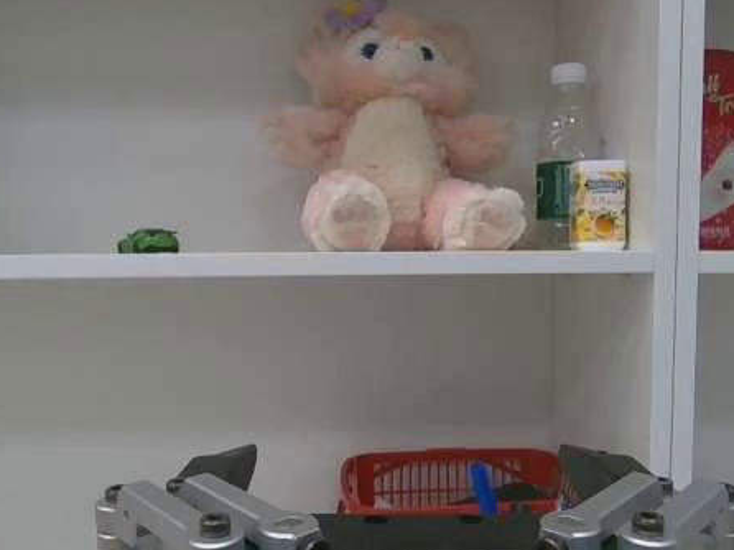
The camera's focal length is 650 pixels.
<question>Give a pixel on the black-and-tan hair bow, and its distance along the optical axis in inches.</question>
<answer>Can't see any black-and-tan hair bow.</answer>
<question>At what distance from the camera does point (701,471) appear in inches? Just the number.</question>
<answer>31.1</answer>
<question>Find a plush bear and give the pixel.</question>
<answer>(389,129)</answer>
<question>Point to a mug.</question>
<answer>Not visible.</answer>
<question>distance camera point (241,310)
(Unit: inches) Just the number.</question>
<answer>29.5</answer>
